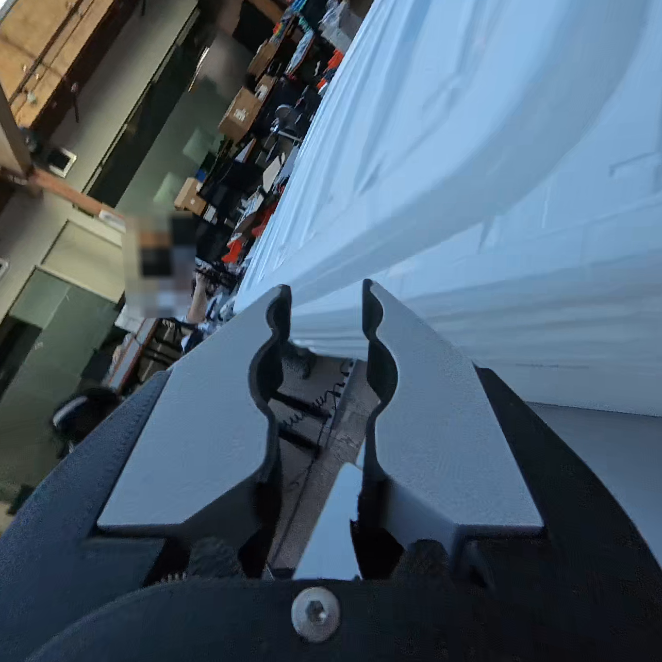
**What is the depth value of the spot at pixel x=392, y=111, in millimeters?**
roughly 405 mm

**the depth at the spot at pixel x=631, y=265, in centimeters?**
roughly 18.3 cm

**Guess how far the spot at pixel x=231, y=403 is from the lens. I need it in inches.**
roughly 3.4 in

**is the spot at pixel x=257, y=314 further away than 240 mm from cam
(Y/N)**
N

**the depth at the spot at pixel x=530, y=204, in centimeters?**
roughly 22.7 cm

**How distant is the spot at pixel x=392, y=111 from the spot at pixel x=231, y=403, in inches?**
roughly 15.8 in

